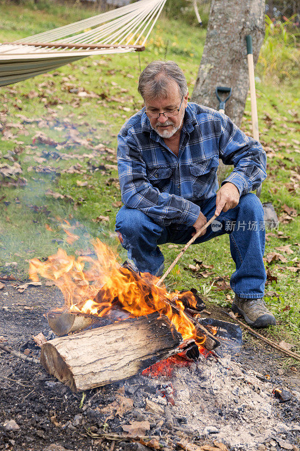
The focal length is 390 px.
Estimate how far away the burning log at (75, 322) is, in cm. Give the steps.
Endpoints: (47, 322), (112, 322)
Physical span ≈ 37.7 cm
Span in pixels = 112 − 47 = 65 px
Distance = focal length × physical span / span in pixels = 390 × 37.7 / 65 = 226.2 cm
